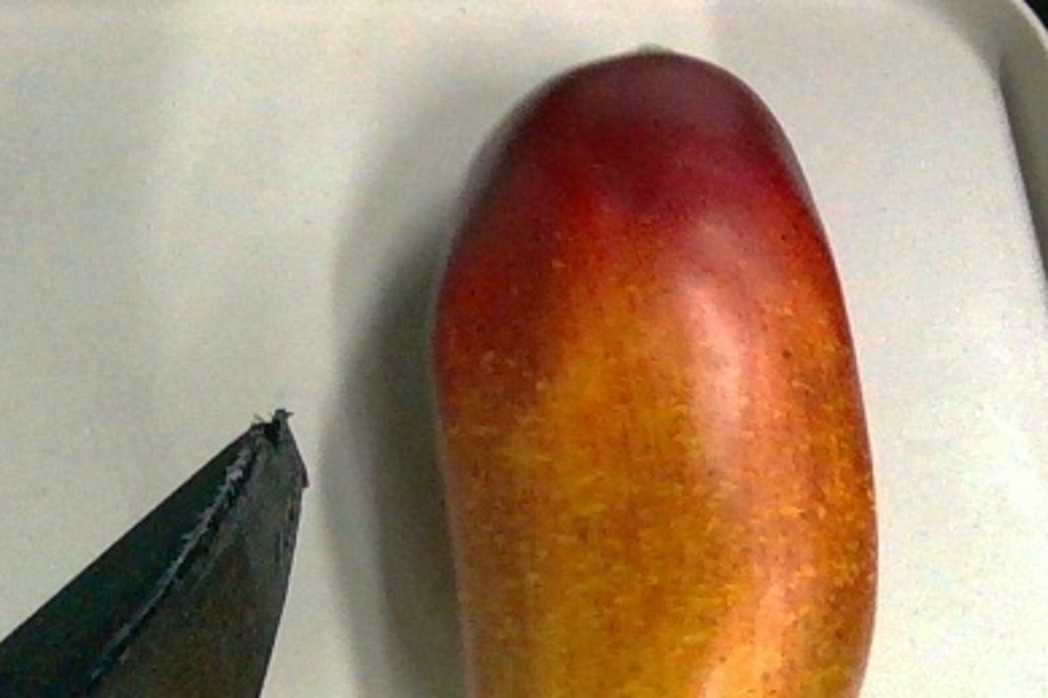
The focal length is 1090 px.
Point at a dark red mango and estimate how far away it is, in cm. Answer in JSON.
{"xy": [656, 437], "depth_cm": 12.8}
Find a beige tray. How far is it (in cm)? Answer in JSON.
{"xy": [20, 216], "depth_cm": 19.6}
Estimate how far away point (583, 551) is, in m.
0.12
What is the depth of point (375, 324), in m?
0.19
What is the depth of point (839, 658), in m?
0.13
